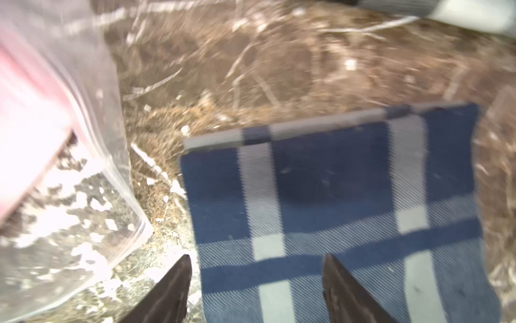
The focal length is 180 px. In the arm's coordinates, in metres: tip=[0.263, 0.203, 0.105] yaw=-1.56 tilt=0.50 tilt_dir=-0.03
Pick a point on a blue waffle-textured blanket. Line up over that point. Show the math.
Blue waffle-textured blanket: pixel (364, 193)
Where the gripper would land: (254, 219)
Gap right in the image ~ 0.110 m
Gap up in the image ~ 0.025 m
Image right, in the arm's axes = (cos(yaw), sin(yaw)) = (cos(-1.56), sin(-1.56)) = (0.011, -1.000)
Image up, in the arm's axes = (-sin(yaw), cos(yaw)) = (1.000, 0.011)
Move = gap right * image right + gap up * image up = 0.110 * (0.011, -1.000) + 0.025 * (1.000, 0.011) = (0.026, -0.110) m
Goal = tip + move = (0.263, 0.203) + (0.026, -0.110) = (0.289, 0.093) m
Length of the move = sqrt(0.026**2 + (-0.110)**2) = 0.113 m
Lined up before the move (within 0.02 m)? 0.113 >= 0.02, so no
